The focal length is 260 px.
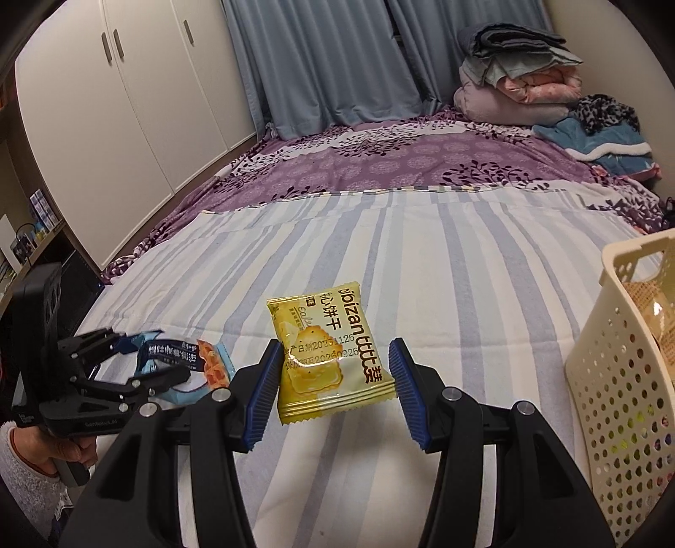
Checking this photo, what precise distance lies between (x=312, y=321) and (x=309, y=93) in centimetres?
144.5

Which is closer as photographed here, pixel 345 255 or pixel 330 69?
pixel 345 255

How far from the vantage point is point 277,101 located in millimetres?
1201

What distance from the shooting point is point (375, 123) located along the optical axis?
1.18 m

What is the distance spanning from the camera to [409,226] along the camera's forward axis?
35.6cm

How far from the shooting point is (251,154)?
48.75 inches

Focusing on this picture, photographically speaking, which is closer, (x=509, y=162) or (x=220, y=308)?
(x=220, y=308)

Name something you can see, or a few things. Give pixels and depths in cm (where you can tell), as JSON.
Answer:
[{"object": "perforated cream basket", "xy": [619, 358]}, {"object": "yellow biscuit packet", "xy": [333, 353], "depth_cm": 11.4}]

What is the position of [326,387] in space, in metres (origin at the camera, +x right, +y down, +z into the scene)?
(-0.005, 0.048, 0.108)

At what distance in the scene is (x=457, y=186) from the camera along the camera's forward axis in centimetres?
55.2

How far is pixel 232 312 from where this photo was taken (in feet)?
0.98

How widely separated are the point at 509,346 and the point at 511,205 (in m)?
0.30

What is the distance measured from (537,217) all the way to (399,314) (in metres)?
0.29

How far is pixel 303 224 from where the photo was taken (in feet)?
1.49

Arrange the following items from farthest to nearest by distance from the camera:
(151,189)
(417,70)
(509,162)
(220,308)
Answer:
1. (417,70)
2. (151,189)
3. (509,162)
4. (220,308)

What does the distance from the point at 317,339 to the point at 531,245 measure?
0.973 feet

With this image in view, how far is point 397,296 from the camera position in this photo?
0.831 feet

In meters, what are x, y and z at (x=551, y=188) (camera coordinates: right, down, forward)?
(0.557, -0.232, 0.472)
